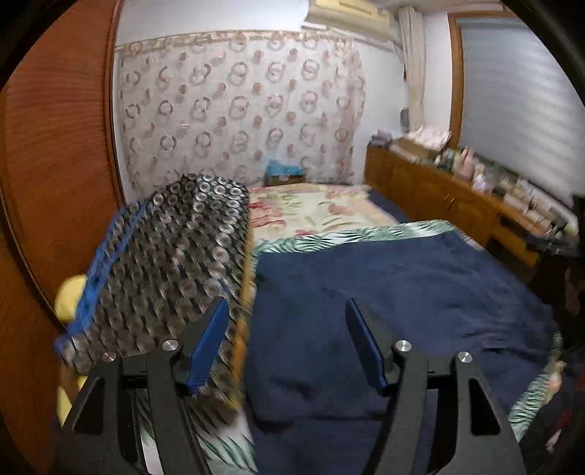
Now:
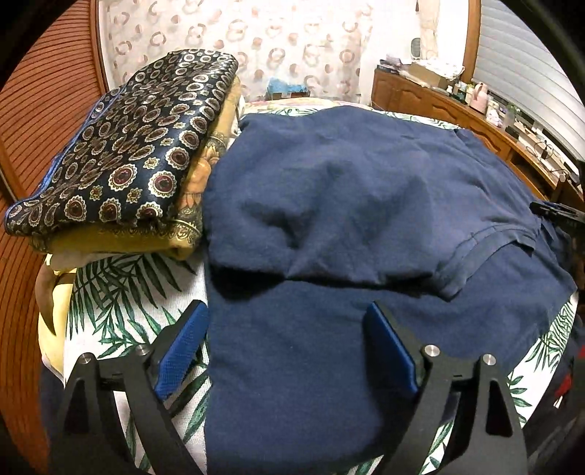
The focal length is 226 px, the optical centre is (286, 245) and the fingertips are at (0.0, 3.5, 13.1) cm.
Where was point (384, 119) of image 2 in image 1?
[379, 248]
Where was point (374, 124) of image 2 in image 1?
[371, 259]
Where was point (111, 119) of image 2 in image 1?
[141, 263]
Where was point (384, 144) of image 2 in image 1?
[380, 282]
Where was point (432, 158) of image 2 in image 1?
[420, 290]
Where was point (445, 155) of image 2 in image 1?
[431, 282]
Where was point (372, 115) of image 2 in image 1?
[368, 246]
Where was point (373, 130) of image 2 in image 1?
[370, 268]
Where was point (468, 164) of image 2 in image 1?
[450, 286]
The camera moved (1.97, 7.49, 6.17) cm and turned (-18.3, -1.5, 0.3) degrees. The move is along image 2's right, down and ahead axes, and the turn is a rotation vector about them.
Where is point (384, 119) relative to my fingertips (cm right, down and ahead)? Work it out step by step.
Same point in image 1: (379, 248)
Lens distortion: too large to triangulate
Estimated depth ≈ 24.6 cm
Right of the camera ≈ 13.1 cm
Down from the camera ≈ -16.8 cm
From the fingertips = (right, down, depth) - fingertips = (13.1, -16.8, 24.6) - (0.0, 3.5, 13.1) = (13.1, -20.3, 11.5) cm
If I closed now, would that point be between the fingertips? no
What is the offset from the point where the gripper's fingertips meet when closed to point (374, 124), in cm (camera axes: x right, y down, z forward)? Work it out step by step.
Same point in image 1: (371, 259)
Lens distortion: too large to triangulate
Estimated depth ≈ 23.2 cm
Right of the camera ≈ 10.9 cm
Down from the camera ≈ -14.9 cm
From the fingertips = (right, down, depth) - fingertips = (10.9, -14.9, 23.2) - (0.0, 3.5, 13.1) = (10.9, -18.4, 10.1) cm
If I closed now, would that point be between the fingertips? no
